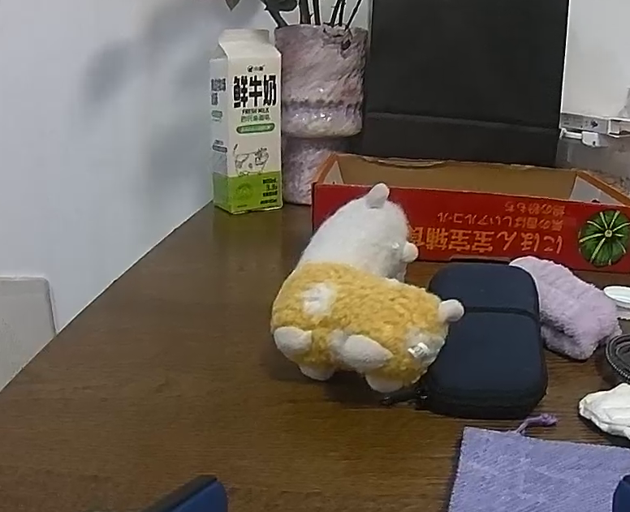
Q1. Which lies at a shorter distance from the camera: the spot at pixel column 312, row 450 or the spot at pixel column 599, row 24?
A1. The nearer one is the spot at pixel column 312, row 450.

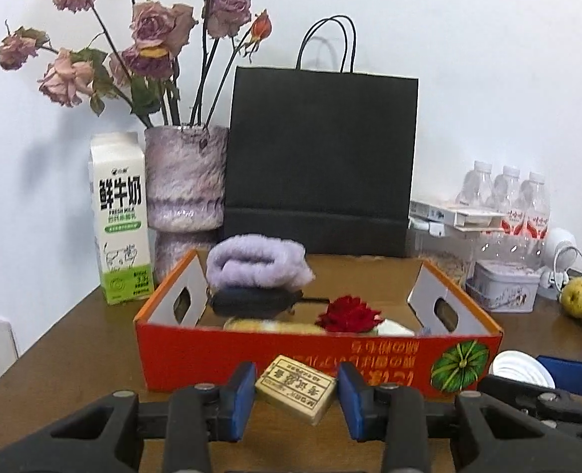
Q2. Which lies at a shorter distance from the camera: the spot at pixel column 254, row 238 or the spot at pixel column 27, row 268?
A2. The nearer one is the spot at pixel column 254, row 238.

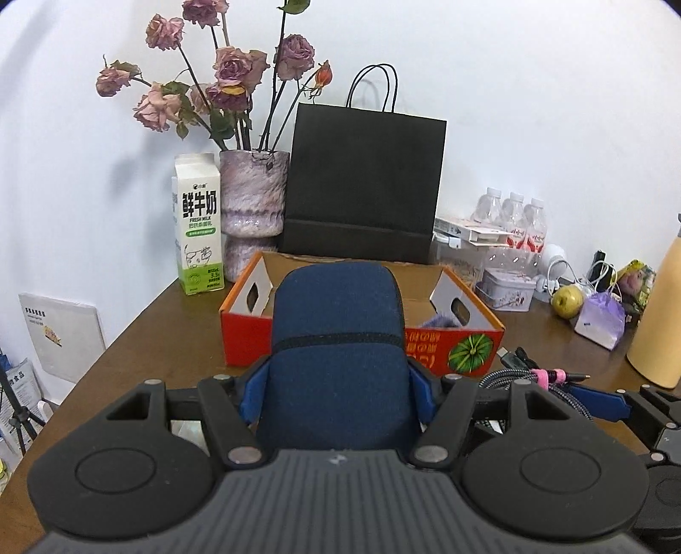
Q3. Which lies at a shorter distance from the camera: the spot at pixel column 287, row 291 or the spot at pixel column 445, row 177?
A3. The nearer one is the spot at pixel column 287, row 291.

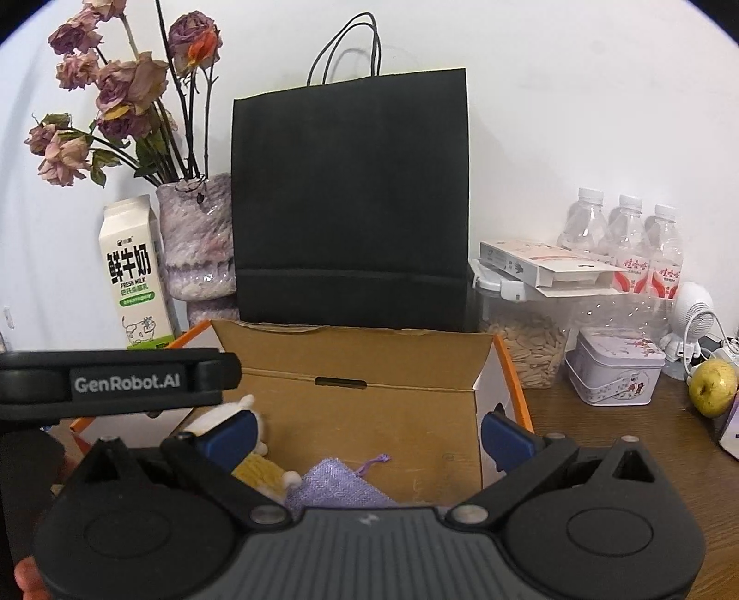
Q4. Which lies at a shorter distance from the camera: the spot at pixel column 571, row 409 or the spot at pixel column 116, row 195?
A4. The nearer one is the spot at pixel column 571, row 409.

